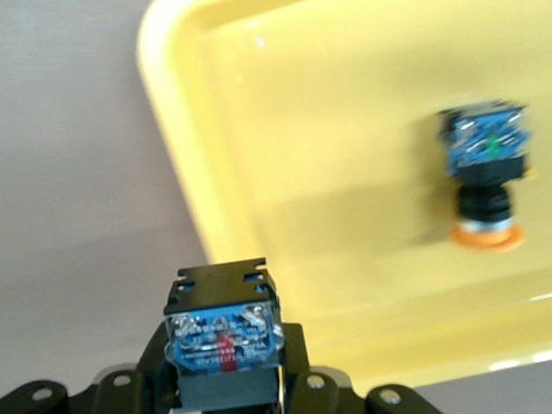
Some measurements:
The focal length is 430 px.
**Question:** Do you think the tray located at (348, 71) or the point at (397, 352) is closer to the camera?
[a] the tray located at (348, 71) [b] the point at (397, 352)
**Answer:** a

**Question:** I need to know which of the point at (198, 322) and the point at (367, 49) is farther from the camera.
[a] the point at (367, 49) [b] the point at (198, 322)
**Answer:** a

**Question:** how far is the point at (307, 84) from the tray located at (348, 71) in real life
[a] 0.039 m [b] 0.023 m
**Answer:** b

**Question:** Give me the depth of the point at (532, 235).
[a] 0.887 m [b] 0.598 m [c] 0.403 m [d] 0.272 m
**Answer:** d

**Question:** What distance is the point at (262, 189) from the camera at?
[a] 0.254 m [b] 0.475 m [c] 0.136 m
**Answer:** a

